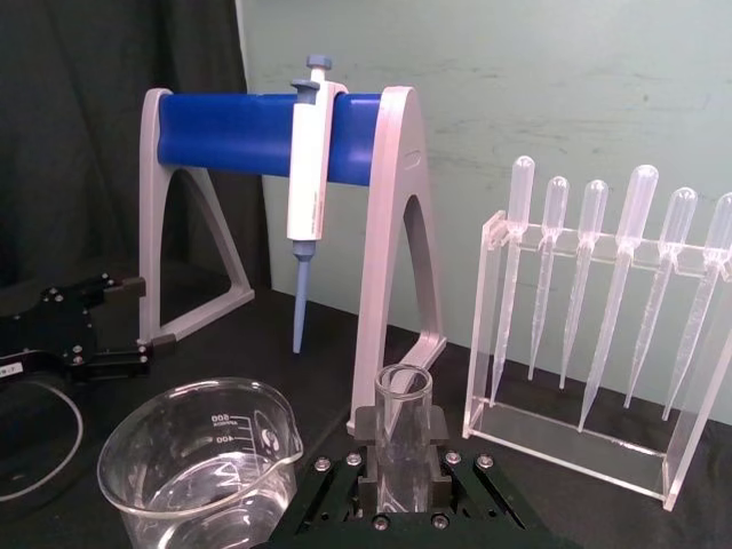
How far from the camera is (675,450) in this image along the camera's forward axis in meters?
0.327

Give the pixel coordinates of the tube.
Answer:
(403, 394)

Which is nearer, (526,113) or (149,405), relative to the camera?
(149,405)

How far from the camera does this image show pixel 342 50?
0.791 m

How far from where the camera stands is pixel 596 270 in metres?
0.708

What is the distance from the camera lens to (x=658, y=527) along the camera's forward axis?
12.11 inches

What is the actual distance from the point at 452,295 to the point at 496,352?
0.516 metres

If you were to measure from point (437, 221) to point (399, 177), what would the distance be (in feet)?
1.645

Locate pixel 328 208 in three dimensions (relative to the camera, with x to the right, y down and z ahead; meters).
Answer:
(-0.078, -0.142, 0.966)

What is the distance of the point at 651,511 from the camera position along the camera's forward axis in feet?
1.043

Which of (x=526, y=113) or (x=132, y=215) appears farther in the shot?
(x=132, y=215)

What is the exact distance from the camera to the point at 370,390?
1.222ft

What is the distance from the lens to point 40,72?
0.662 meters

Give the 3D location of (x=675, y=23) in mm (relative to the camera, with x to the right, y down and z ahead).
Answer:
(377, -306, 543)

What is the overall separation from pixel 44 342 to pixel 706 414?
46.1 cm

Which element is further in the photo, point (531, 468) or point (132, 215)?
point (132, 215)

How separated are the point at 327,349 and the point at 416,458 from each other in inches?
15.32

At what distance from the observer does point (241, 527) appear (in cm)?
20.6
